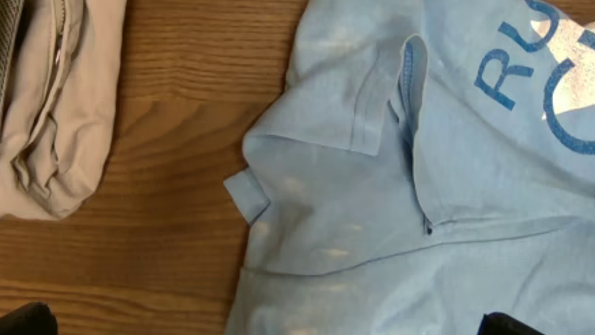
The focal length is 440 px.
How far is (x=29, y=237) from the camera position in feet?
0.913

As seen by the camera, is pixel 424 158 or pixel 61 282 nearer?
pixel 424 158

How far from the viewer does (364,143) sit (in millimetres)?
247

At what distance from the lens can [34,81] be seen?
22.6cm

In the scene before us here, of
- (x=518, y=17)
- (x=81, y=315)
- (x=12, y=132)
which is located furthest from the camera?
(x=81, y=315)

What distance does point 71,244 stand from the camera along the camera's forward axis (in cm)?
27.9

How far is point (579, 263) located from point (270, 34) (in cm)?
23.1

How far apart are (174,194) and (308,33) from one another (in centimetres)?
12.8

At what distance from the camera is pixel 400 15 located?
0.253 meters

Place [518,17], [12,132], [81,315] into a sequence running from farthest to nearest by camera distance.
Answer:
1. [81,315]
2. [518,17]
3. [12,132]

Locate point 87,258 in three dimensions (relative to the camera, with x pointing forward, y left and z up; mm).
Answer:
(279, 137, -59)

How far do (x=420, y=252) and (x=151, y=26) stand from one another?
0.214 meters

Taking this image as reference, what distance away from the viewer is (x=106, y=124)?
253 mm

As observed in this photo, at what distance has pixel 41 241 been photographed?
0.278 m

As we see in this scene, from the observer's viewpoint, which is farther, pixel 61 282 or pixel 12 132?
pixel 61 282

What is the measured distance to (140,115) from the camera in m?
0.276

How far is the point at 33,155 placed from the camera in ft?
0.813

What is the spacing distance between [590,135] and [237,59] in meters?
0.215

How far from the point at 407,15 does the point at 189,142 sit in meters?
0.149

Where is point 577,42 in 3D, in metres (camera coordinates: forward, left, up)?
(0.263, -0.160, 0.071)

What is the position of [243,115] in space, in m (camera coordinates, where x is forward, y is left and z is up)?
(0.276, 0.034, 0.033)

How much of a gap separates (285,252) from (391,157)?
0.276 ft
